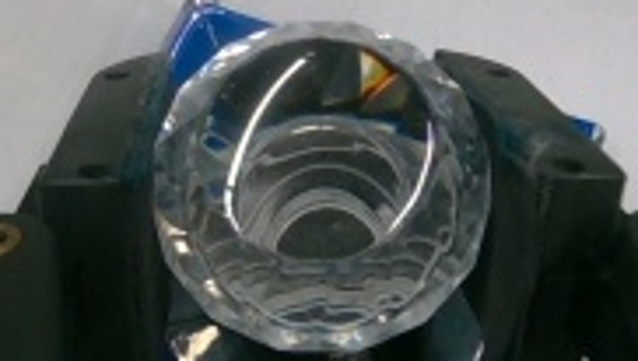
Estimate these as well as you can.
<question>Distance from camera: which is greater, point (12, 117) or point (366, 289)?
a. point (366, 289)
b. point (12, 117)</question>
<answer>b</answer>
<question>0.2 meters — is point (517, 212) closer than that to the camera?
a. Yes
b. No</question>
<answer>a</answer>
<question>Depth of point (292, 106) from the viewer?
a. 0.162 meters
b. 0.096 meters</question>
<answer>b</answer>
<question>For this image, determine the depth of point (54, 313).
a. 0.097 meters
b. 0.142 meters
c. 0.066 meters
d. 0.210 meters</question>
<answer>c</answer>
